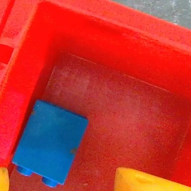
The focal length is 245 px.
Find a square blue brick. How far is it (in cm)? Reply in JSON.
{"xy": [50, 142], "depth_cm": 13.5}
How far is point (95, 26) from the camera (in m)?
0.101
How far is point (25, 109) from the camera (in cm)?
13.7
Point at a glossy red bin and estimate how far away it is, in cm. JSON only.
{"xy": [140, 33], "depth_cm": 9.2}
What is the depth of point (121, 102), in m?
0.165
